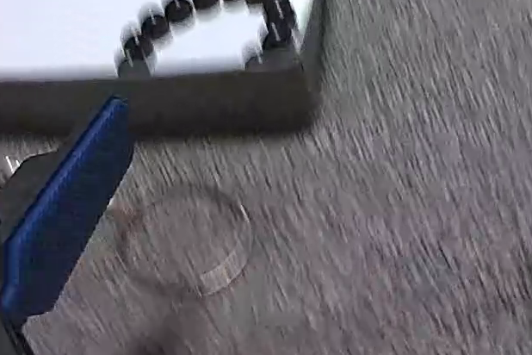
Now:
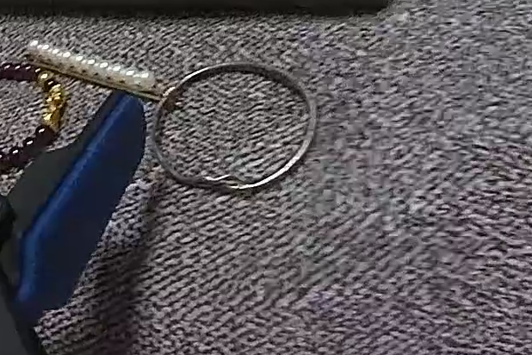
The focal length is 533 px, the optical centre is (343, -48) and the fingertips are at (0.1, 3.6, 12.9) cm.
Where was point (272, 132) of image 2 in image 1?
[217, 245]
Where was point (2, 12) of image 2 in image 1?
out of view
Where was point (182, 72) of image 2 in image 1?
[140, 196]
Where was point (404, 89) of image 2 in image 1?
[324, 204]
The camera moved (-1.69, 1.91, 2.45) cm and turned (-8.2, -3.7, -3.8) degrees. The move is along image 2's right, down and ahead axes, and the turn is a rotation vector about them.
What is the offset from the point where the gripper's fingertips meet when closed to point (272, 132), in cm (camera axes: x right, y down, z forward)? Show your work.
Match in image 1: (217, 245)
Lens distortion: too large to triangulate
Depth ≈ 13.6 cm
Right of the camera ≈ -1.9 cm
Down from the camera ≈ 4.8 cm
From the fingertips = (right, down, depth) - fingertips = (-1.9, 4.8, 13.6) - (0.1, 3.6, 12.9) = (-2.0, 1.2, 0.7) cm
If I closed now, would that point be between the fingertips? maybe
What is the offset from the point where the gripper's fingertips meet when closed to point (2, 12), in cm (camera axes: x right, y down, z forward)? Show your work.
Match in image 1: out of view, so can't triangulate
Depth ≈ 18.6 cm
Right of the camera ≈ -14.1 cm
Down from the camera ≈ 2.5 cm
From the fingertips = (right, down, depth) - fingertips = (-14.1, 2.5, 18.6) - (0.1, 3.6, 12.9) = (-14.2, -1.1, 5.7) cm
If I closed now, would that point be between the fingertips? no
